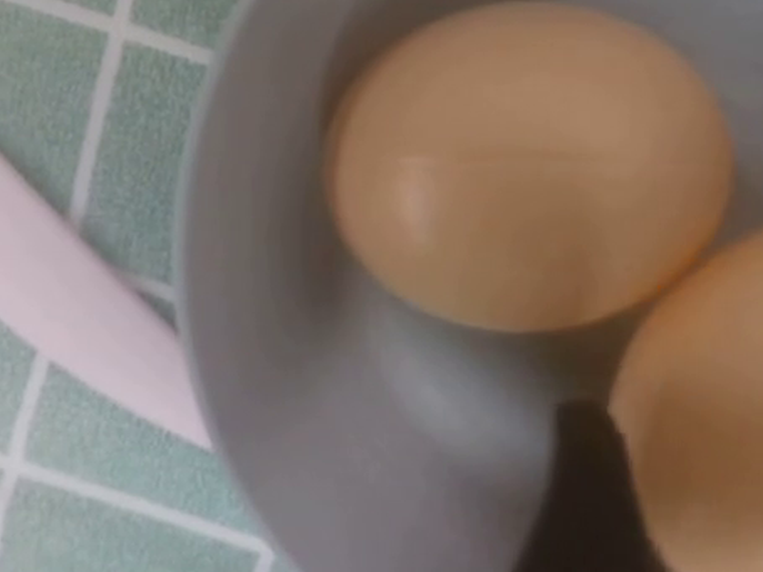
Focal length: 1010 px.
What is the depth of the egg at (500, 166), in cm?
13.0
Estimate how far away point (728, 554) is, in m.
0.123
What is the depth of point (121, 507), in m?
0.181
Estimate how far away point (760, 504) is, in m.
0.122
